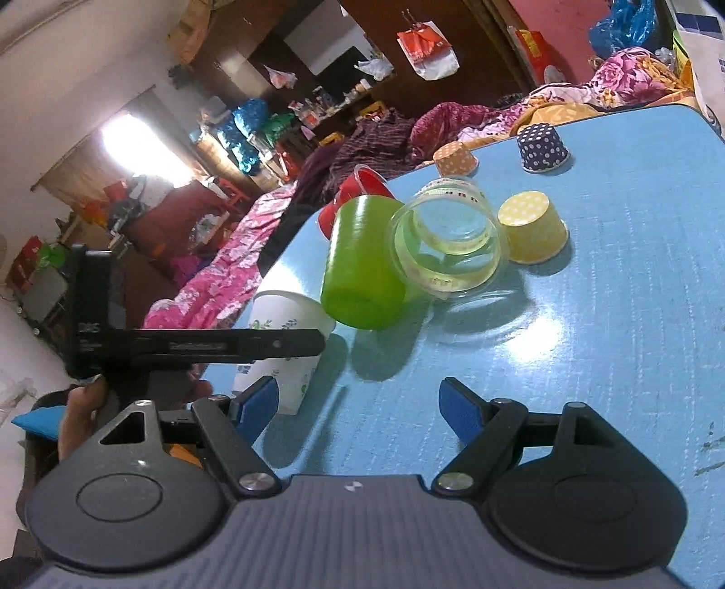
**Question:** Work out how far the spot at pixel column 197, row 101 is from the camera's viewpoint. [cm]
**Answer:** Its depth is about 331.7 centimetres.

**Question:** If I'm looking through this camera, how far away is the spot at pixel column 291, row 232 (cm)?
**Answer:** Looks like 119.9 centimetres.

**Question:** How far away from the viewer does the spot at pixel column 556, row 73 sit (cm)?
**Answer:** The camera is 160.4 centimetres from the spot at pixel column 556, row 73.

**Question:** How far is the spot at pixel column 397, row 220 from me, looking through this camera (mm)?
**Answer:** About 196 millimetres from the camera.

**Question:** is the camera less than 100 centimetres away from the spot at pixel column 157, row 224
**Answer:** No

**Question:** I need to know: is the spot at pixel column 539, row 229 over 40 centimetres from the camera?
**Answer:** No

